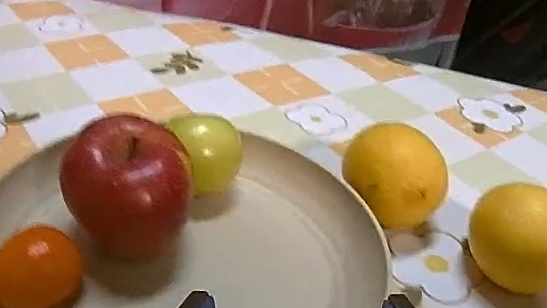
- Estimate the true distance between the red apple at 126,184 and the beige plate at 274,265.
- about 9 cm
- In the real world, how wide is the red apple at 126,184?
- about 6 cm
- Can you tell how far the small green apple at 211,151 is from the camera?
- about 30 cm
- Which is more close to camera, the red apple at 126,184 or the beige plate at 274,265?
- the red apple
- So how far is the mandarin at 35,271 from the small green apple at 211,151?
- about 11 cm
